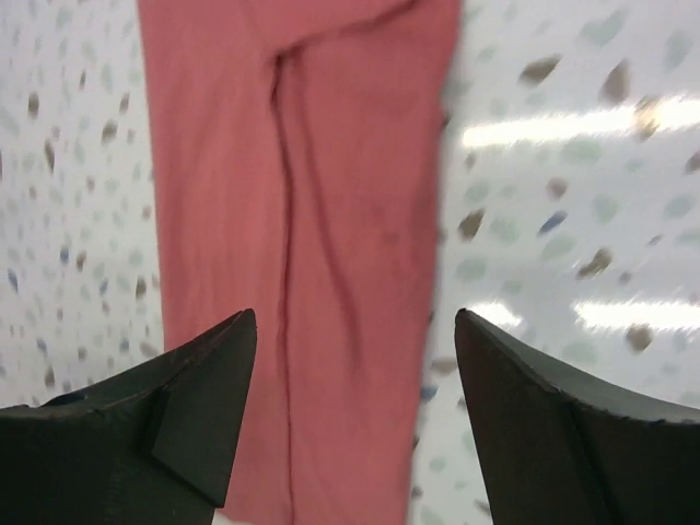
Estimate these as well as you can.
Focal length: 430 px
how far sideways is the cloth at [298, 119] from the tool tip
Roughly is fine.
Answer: 4 cm to the left
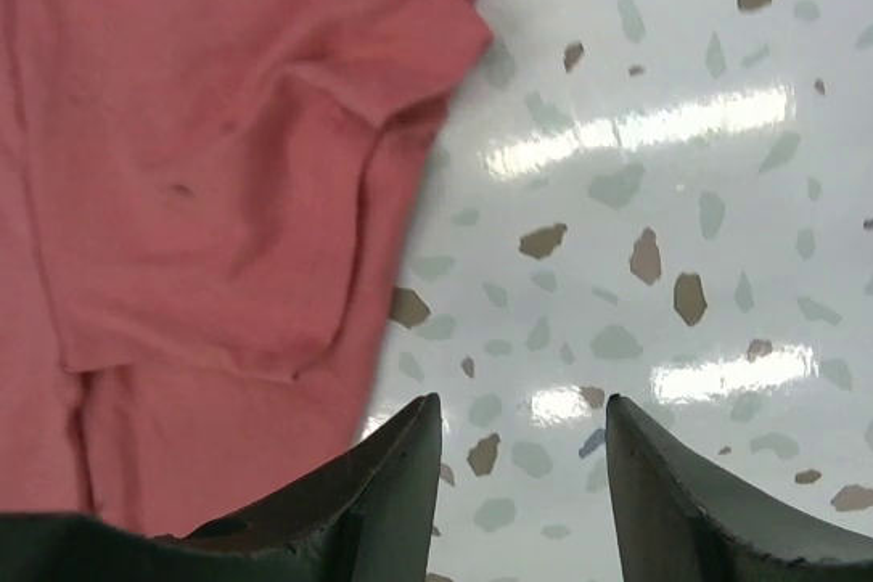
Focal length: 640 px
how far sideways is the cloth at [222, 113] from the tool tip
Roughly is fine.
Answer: 12 cm to the left
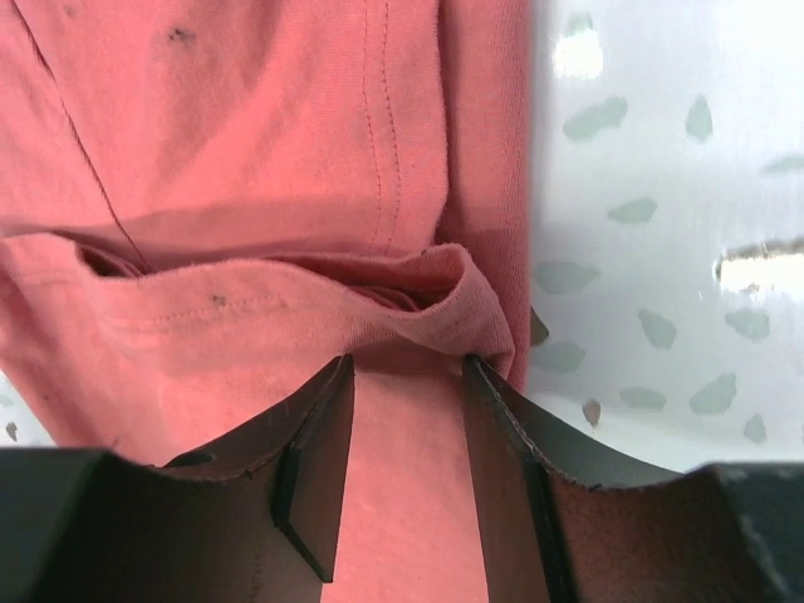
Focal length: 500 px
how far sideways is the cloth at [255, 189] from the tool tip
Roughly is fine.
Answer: 5 cm to the left
